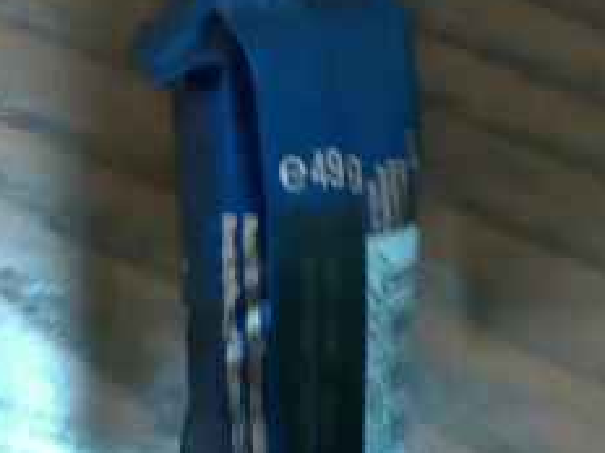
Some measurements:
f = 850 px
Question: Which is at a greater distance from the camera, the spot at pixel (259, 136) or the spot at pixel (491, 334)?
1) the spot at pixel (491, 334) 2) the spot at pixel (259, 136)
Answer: 1

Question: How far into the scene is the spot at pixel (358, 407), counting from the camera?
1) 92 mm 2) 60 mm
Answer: 1

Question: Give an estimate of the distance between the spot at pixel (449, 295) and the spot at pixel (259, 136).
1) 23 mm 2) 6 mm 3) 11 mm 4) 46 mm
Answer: 4

